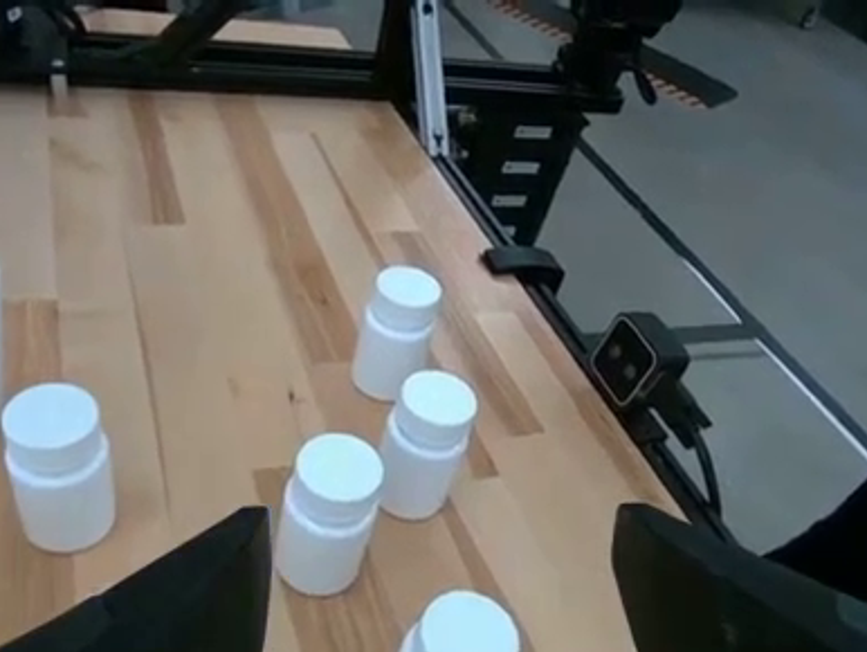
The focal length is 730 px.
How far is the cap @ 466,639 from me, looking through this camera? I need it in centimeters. Estimated at 25.1 centimeters.
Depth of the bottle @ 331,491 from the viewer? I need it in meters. Estimated at 0.286 meters.
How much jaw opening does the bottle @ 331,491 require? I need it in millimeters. That'd be about 38 millimeters.
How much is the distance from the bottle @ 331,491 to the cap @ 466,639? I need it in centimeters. Close to 7.6 centimeters.
